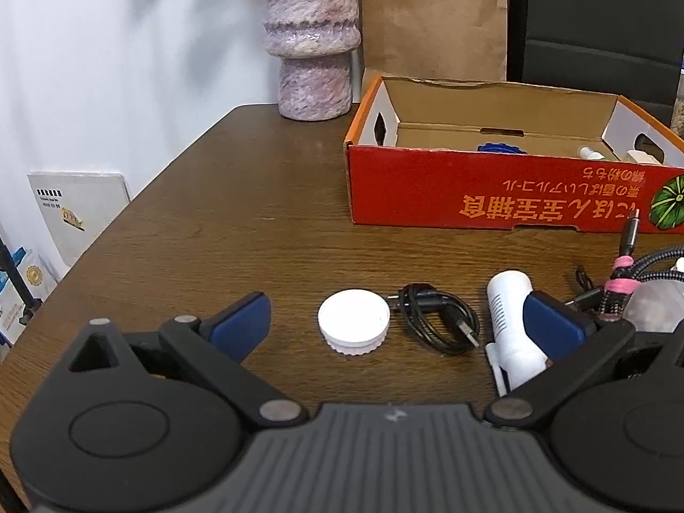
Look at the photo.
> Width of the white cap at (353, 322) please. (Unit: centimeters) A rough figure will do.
4 cm.
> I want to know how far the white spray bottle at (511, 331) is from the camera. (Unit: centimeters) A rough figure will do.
20 cm.
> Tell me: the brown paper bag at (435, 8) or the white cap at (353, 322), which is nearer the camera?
The white cap.
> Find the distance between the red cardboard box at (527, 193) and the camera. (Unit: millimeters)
298 mm.
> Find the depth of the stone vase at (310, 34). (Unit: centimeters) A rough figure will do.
47 cm.
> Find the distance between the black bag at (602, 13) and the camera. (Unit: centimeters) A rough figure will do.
44 cm.
